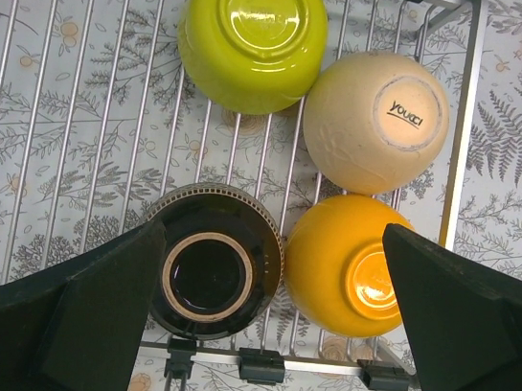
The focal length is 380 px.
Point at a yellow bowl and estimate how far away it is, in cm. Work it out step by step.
Pixel: (253, 25)
Edge pixels: (178, 33), (326, 33)
Span in pixels = 326 - 178 = 148 px
True span: about 10.0 cm
Distance from the camera = focal length * true span / span in pixels = 380 * 10.0 / 148 = 25.7 cm
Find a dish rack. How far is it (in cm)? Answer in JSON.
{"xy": [449, 5], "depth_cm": 29.3}
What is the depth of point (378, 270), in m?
0.244
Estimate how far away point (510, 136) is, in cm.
38.0
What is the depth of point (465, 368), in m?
0.086
